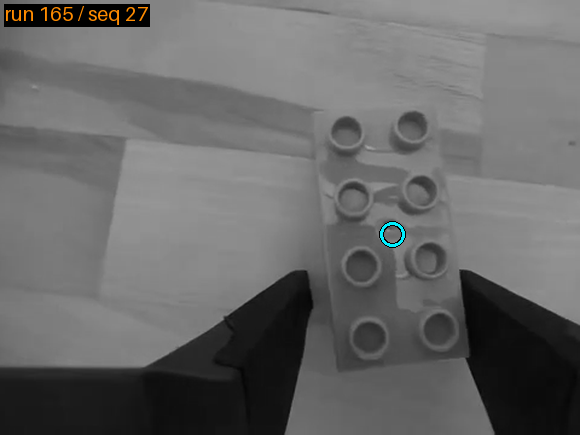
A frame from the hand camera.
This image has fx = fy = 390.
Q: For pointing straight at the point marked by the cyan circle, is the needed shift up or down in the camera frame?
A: up
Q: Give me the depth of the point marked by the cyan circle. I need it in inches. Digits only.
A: 3.7
